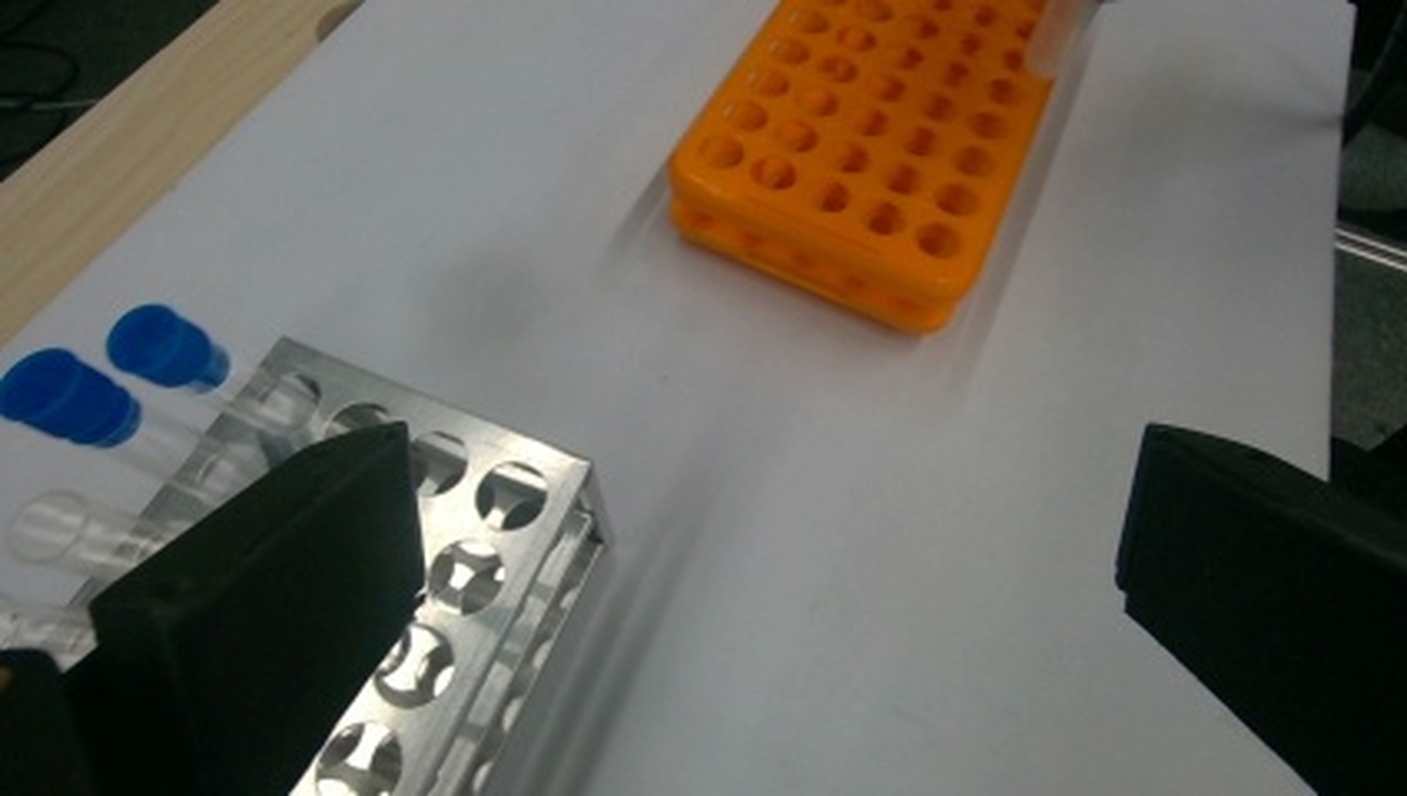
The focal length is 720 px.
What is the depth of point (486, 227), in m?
0.321
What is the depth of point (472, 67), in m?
0.364
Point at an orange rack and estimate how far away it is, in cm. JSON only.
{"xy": [847, 160], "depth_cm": 29.1}
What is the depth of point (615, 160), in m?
0.340
